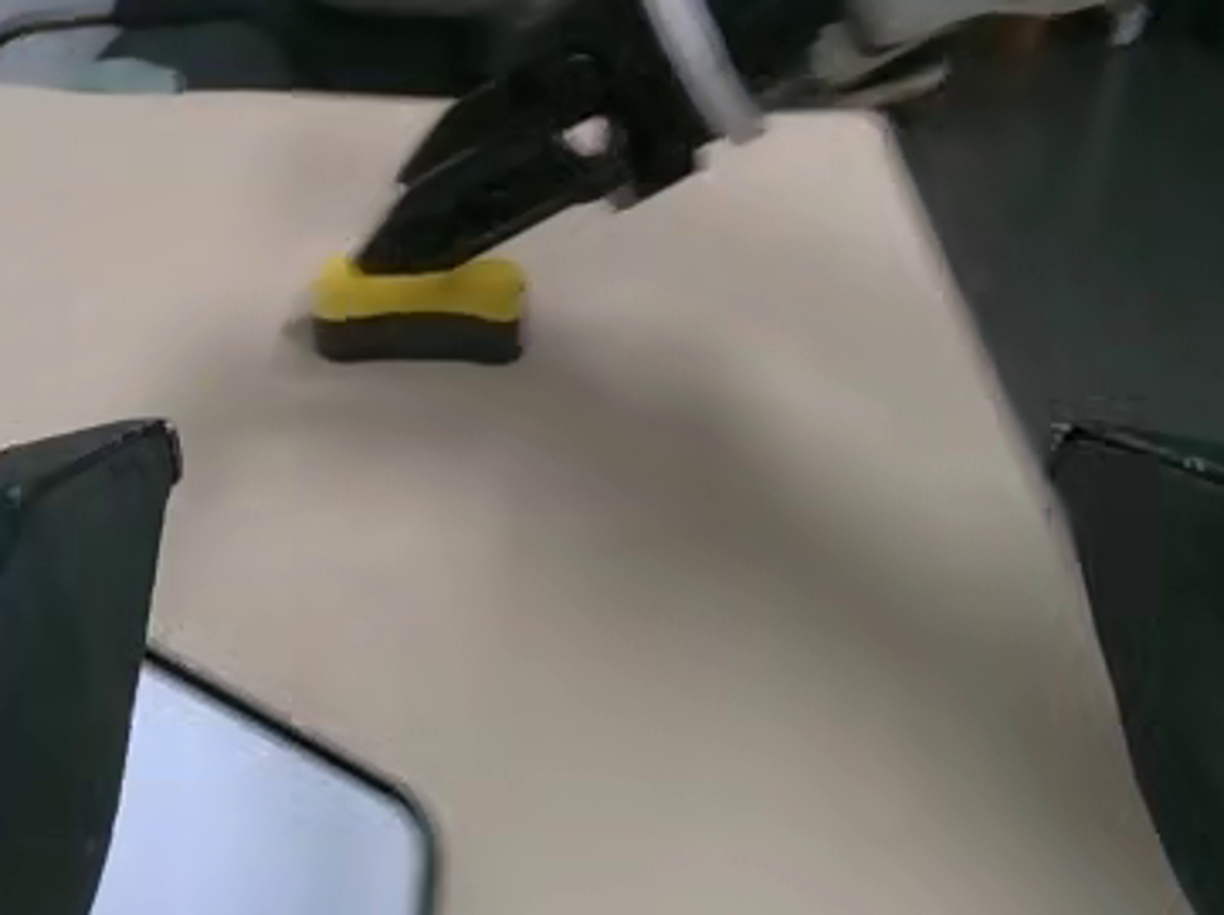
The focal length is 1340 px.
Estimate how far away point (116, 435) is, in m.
0.094
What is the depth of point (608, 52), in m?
0.361
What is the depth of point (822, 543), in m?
0.355
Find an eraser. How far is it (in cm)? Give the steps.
Position in the image: (415, 306)
Edges: (310, 311), (523, 311)
Size in the image = 523 - 310 = 213 px
True size: about 6.7 cm
Depth = focal length * true size / size in the image = 1340 * 6.7 / 213 = 42.2 cm
